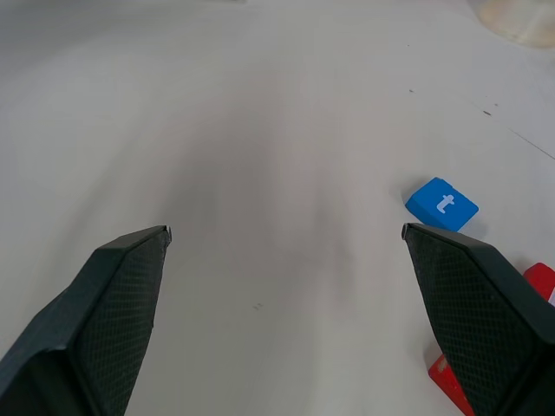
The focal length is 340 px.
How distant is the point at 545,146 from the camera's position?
0.274 m

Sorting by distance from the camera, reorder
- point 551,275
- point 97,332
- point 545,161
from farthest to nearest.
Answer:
point 545,161 > point 551,275 > point 97,332

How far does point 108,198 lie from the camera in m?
0.201

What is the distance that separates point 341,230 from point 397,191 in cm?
5.3

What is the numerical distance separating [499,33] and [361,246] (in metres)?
0.378

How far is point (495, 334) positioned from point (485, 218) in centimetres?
17.8

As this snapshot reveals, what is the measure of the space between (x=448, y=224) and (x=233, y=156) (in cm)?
13.6

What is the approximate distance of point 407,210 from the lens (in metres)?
0.211

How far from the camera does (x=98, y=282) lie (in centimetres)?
6.4

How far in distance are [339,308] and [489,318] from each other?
109 mm

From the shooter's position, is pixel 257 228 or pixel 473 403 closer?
pixel 473 403

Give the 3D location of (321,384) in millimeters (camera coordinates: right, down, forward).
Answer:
(21, 77, 147)

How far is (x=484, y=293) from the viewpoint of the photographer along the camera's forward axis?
0.066 meters

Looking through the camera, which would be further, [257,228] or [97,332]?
[257,228]

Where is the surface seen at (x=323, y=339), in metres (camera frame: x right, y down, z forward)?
(0.024, 0.062, 0.159)

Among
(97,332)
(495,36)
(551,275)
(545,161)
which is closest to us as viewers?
(97,332)

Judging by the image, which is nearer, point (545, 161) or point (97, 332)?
point (97, 332)

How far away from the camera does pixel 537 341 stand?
55 millimetres

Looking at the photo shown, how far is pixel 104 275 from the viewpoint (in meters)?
0.066

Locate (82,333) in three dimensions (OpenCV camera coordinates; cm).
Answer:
(-3.2, 2.1, 5.7)

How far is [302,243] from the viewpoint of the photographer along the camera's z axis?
0.191 meters

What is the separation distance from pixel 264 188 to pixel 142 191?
0.073m

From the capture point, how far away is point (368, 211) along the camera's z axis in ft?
0.682
